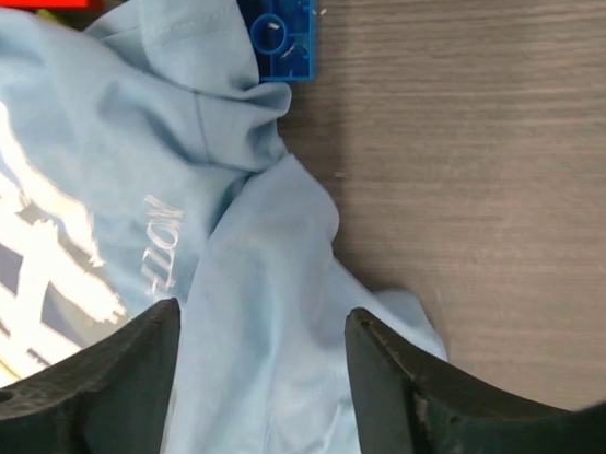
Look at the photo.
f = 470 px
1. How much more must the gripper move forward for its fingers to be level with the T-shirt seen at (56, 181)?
67 millimetres
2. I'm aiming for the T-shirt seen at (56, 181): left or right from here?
left
